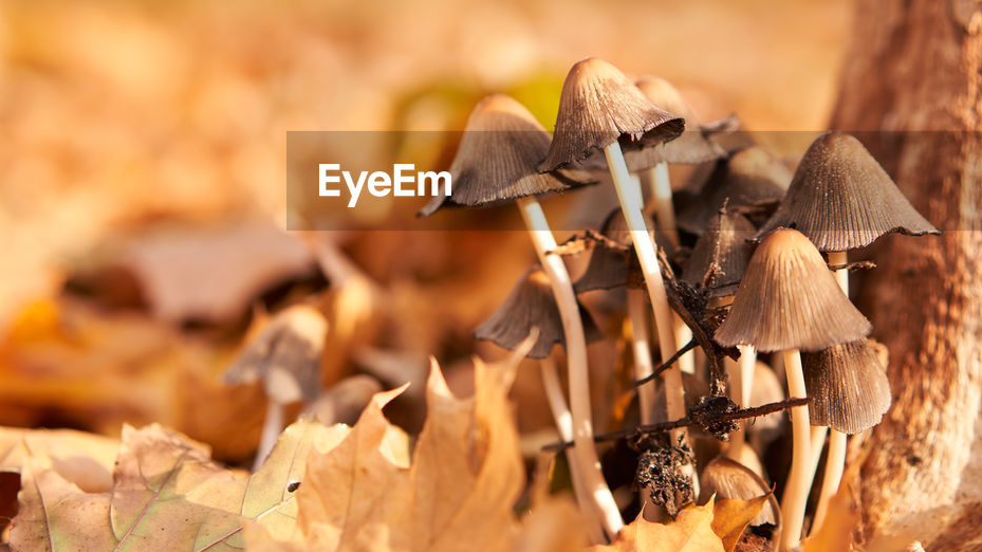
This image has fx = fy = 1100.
Prompt: What gripper opening do I need for the mushroom cluster in inches? Answer in JSON.
Response: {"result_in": 4.0}

Prompt: In the real world, how wide is the small mushroom located at 517,181 in inches? Answer in JSON.
Response: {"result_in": 1.1}

Prompt: gripper aperture needed for the mushroom cap located at 845,198 in inches? Answer in JSON.
Response: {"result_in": 1.1}

Prompt: How long does the small mushroom located at 517,181 measure from end to end in inches? Answer in JSON.
Response: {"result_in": 3.6}

